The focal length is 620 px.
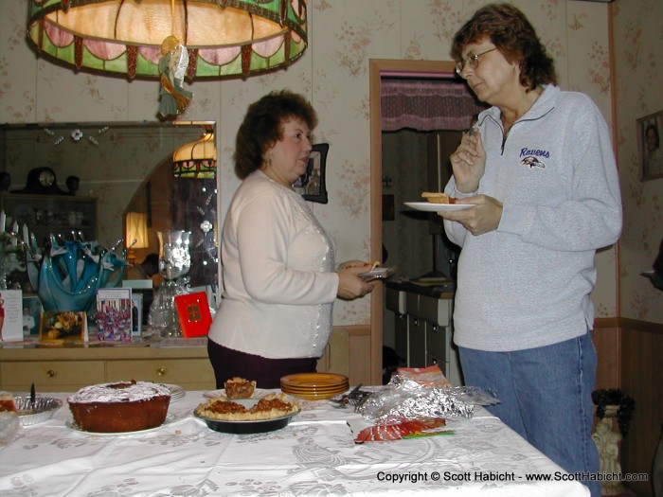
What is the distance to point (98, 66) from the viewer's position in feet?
5.35

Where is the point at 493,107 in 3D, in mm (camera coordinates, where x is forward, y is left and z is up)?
(1765, -465, 404)

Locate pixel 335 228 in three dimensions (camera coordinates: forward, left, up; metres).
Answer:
(3.13, -0.02, 0.10)

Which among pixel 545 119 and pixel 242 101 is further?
pixel 242 101

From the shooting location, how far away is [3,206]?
3115mm

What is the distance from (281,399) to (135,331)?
1.79 metres

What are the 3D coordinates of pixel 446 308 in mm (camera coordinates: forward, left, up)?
(3637, -678, -352)

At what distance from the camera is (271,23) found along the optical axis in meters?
1.63

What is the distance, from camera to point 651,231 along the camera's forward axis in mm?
2924

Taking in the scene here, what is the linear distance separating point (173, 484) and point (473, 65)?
1267mm

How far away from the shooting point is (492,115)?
5.63ft

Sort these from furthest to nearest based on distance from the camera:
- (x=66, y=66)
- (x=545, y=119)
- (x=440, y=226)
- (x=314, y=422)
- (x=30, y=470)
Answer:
(x=440, y=226), (x=66, y=66), (x=545, y=119), (x=314, y=422), (x=30, y=470)

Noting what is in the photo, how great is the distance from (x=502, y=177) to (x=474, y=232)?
0.21 metres

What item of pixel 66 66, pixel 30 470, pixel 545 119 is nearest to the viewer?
pixel 30 470

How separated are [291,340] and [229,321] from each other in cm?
20

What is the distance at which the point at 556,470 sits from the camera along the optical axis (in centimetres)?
97

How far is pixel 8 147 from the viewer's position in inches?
121

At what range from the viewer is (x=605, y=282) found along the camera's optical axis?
10.7ft

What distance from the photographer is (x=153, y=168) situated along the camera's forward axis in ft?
10.4

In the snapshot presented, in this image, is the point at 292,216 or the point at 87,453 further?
the point at 292,216

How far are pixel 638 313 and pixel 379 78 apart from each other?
5.78 ft

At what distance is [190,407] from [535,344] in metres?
0.81

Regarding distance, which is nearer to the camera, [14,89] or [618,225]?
[618,225]
